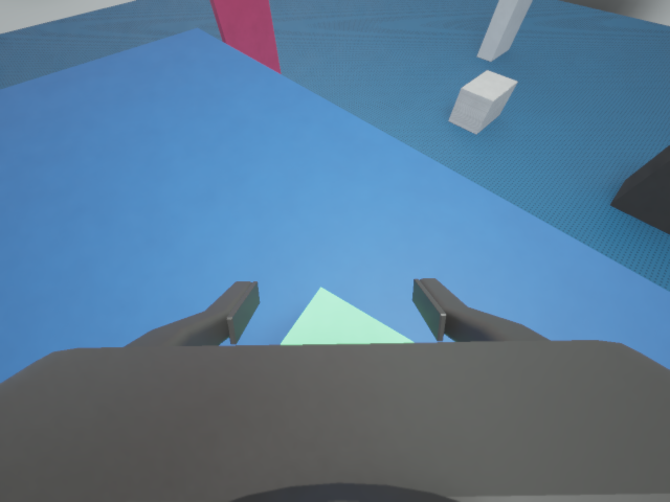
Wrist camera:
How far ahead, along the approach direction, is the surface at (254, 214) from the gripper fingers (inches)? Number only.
9.2
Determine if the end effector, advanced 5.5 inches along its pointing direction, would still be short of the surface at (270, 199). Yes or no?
yes
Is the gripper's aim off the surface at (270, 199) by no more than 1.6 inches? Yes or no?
no
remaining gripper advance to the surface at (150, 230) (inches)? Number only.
8.5
